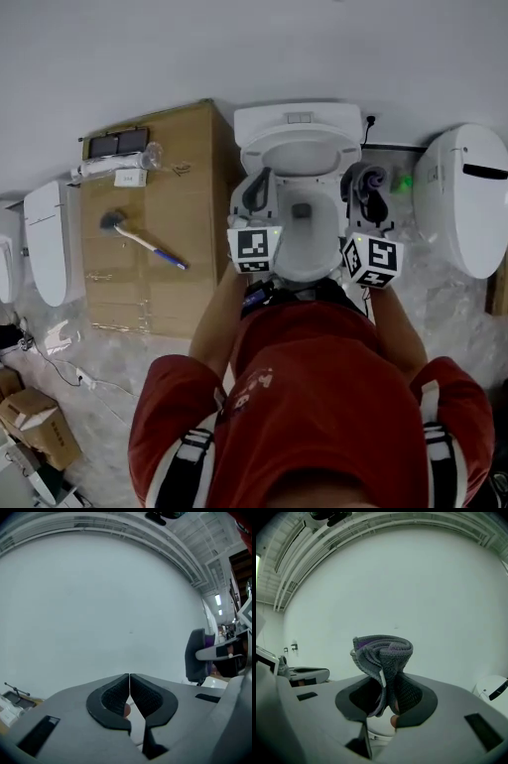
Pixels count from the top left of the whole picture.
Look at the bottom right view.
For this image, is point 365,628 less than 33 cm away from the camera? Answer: No
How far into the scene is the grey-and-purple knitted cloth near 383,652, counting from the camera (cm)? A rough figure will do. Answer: 9 cm
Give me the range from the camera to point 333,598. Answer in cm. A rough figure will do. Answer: 63 cm
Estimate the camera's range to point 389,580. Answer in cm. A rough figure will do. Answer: 48 cm
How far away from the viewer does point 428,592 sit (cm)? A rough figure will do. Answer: 40 cm
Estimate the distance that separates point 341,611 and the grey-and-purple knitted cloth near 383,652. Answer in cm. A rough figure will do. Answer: 66 cm
